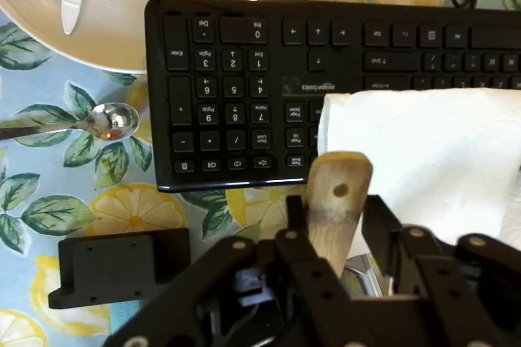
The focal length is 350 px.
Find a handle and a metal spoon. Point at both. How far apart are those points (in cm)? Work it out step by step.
Handle: at (341, 169), depth: about 15.4 cm
Metal spoon: at (112, 121), depth: about 26.4 cm
Gap in the image plane: about 15.4 cm
Depth gap = 26.4 - 15.4 = 11.0 cm
Total distance = sqrt(gap in the image plane^2 + depth gap^2) = sqrt(15.4^2 + 11.0^2) = 18.9 cm
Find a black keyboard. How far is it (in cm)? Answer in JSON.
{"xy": [249, 58], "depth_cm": 25.1}
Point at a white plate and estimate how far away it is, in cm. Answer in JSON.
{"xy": [105, 42], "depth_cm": 26.1}
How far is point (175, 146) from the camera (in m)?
0.248
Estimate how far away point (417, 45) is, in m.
0.282
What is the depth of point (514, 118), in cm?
27.8
